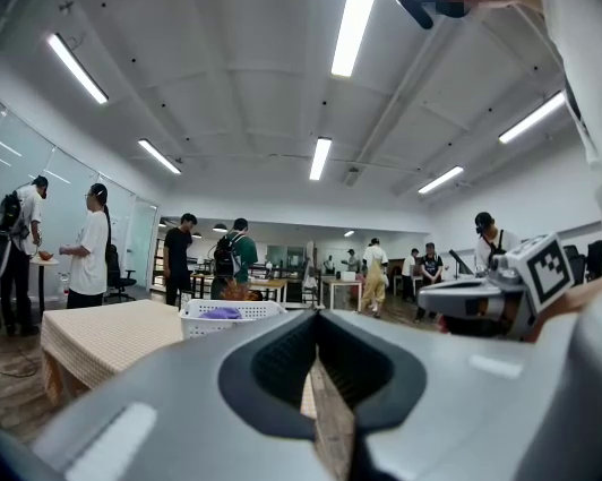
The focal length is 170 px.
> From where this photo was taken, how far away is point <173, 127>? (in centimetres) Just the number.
270.9
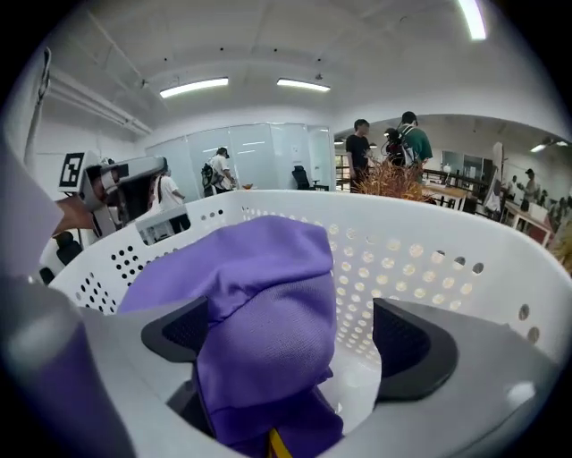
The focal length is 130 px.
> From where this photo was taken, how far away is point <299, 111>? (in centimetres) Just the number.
316.1
